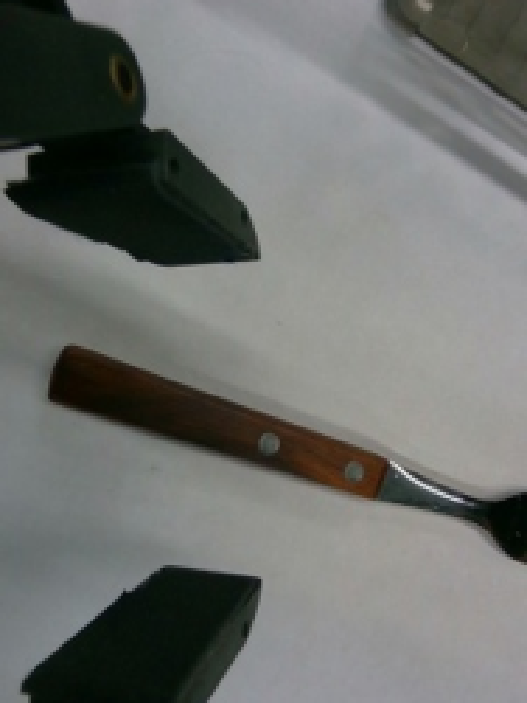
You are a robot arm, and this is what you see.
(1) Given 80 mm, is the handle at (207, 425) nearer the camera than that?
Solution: Nope
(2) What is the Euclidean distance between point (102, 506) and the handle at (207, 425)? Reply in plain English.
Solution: It's about 39 mm.
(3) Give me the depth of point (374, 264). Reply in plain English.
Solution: It's roughly 152 mm from the lens.
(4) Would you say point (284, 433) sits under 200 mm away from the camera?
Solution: Yep
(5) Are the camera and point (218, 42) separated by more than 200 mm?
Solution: Nope
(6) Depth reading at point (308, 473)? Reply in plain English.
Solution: Approximately 136 mm.
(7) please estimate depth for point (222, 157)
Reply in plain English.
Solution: 145 mm from the camera.
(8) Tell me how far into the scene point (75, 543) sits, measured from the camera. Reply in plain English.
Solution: Roughly 133 mm.
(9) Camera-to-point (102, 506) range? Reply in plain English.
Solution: Looks like 135 mm.
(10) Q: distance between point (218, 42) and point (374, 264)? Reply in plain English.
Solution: Just about 81 mm.
